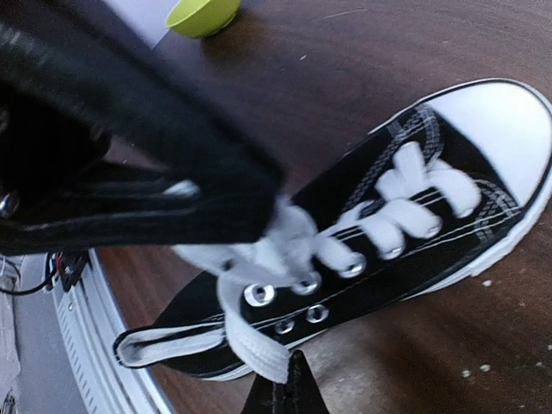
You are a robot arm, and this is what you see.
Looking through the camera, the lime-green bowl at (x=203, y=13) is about 0.286 m away.
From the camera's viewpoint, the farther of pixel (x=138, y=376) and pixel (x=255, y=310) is pixel (x=138, y=376).
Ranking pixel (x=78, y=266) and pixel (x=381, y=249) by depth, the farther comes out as pixel (x=78, y=266).
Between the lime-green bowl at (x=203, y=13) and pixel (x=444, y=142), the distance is 0.311 m.
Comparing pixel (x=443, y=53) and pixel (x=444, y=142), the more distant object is pixel (x=443, y=53).
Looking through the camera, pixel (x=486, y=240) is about 0.092 m away.
